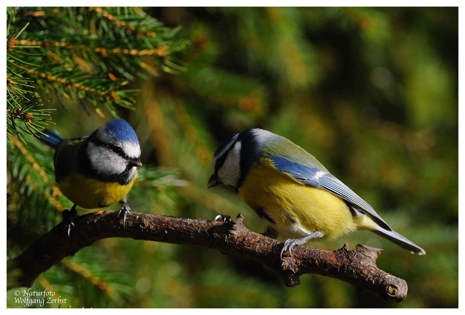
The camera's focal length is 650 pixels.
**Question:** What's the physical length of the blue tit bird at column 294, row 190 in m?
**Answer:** Taking its longest dimension, the blue tit bird at column 294, row 190 measures about 0.106m.

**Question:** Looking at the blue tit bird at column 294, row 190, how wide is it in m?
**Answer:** The real-world width of the blue tit bird at column 294, row 190 is close to 0.041m.

